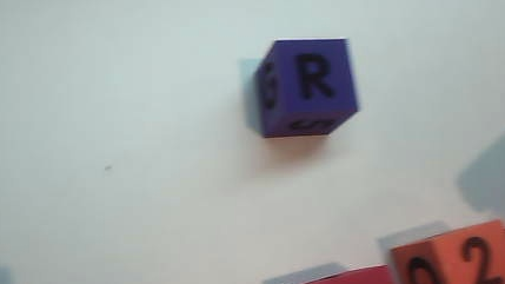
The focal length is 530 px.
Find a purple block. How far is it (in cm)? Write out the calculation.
Location: (305, 81)
Edges: (257, 89), (353, 84)
Size in the image = √((353 - 257)² + (89 - 84)²) = 96 px
Physical size ≈ 6.6 cm
Distance = focal length × physical size / size in the image = 530 × 6.6 / 96 = 36.4 cm
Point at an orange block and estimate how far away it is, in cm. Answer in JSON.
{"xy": [462, 276], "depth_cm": 31.2}
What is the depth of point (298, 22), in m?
0.407
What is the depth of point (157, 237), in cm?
33.3
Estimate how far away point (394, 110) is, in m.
0.399
